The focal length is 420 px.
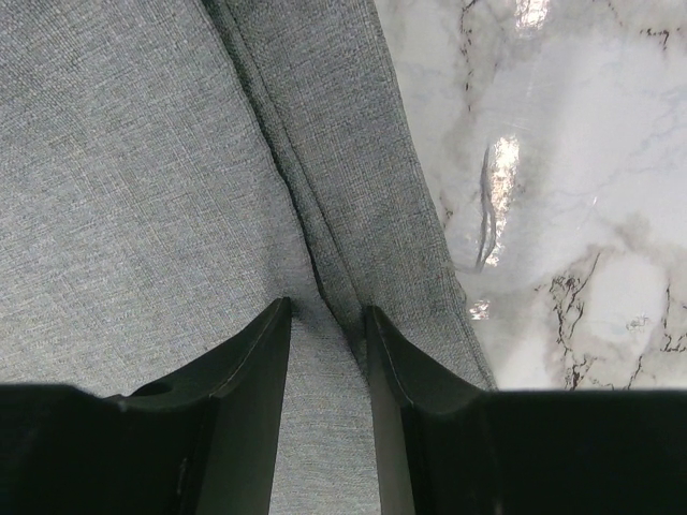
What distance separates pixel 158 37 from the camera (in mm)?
122

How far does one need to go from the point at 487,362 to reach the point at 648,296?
0.192ft

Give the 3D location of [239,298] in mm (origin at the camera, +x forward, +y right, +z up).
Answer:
(153, -39, -13)

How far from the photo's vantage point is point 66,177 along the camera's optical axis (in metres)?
0.142

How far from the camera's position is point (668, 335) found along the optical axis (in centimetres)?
14.7

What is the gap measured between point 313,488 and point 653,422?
0.595ft

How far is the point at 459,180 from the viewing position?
132 millimetres

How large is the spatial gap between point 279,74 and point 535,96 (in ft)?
0.245

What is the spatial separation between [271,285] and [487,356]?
84 mm

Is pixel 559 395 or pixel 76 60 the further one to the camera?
pixel 76 60

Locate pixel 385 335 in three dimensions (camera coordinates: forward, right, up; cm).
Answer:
(10.9, 1.0, -1.9)

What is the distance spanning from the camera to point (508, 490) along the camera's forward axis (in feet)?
0.099

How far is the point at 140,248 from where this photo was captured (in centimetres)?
14.9

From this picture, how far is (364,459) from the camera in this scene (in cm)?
17.5

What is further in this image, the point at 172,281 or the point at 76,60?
the point at 172,281

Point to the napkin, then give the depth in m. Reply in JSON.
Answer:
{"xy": [129, 161], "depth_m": 0.137}

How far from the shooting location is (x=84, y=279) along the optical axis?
0.516 ft

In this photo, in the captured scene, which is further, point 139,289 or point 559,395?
point 139,289
